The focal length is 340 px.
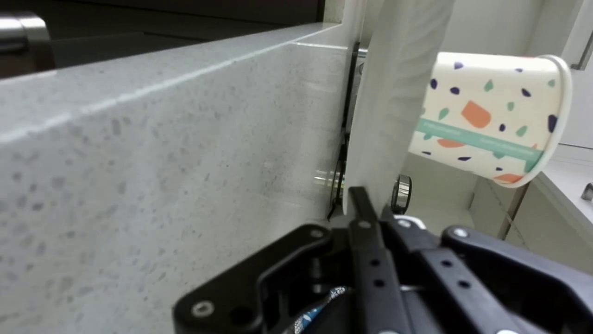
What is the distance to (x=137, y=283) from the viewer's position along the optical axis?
0.11m

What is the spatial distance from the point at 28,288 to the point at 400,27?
5.66 inches

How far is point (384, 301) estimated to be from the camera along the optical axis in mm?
79

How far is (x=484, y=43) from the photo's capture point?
3.573ft

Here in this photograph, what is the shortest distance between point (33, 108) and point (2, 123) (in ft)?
0.04

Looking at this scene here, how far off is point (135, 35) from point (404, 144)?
1.088ft

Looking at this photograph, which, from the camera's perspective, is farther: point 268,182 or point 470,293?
point 268,182

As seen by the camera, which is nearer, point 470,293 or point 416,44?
point 470,293

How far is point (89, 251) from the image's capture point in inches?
3.44

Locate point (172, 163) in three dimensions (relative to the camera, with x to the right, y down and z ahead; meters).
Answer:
(-0.044, -0.001, 0.119)

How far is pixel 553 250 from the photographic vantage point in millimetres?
722

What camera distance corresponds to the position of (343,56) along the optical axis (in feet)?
2.26

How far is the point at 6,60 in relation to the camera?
133mm

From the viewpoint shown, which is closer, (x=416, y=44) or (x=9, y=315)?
(x=9, y=315)

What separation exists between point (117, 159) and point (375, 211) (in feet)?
0.31

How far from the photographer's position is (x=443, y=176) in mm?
1269

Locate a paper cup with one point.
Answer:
(491,112)

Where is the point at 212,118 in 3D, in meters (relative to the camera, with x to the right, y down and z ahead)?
(-0.037, -0.021, 0.145)

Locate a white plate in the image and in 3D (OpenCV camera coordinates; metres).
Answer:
(393, 116), at (0.040, -0.022, 0.143)
